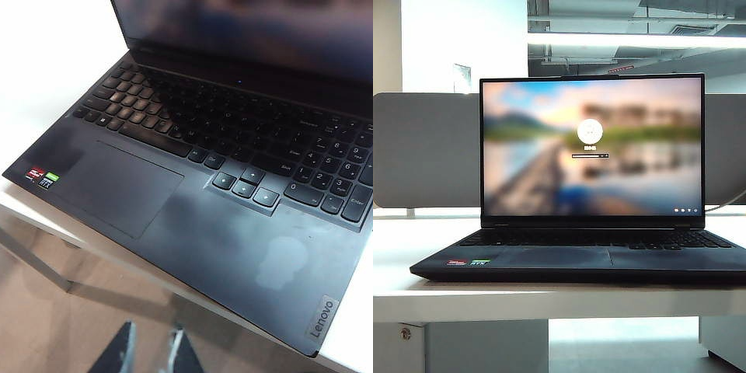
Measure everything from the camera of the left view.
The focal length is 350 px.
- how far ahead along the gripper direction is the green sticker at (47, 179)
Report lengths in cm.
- 25.8 cm.
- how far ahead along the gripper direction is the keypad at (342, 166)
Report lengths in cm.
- 20.7 cm.
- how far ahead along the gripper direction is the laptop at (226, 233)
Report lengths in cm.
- 16.6 cm.
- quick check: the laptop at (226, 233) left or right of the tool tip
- Right.
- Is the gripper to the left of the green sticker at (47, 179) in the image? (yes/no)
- No.
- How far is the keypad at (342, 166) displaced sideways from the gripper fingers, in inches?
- Right 5.5 in.
